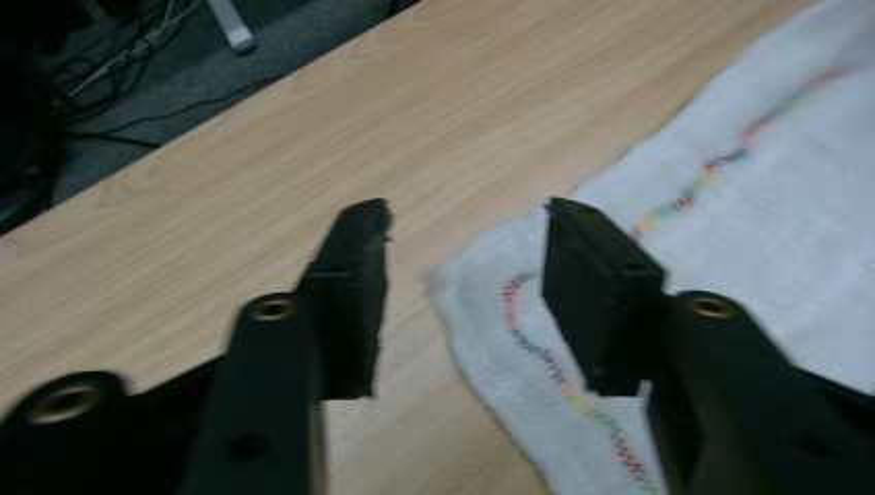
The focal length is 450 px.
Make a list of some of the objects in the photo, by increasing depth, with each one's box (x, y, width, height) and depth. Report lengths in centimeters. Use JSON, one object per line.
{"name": "white cloth", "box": [429, 0, 446, 495], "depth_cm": 18.8}
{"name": "black cable", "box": [58, 10, 132, 116], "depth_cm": 134.3}

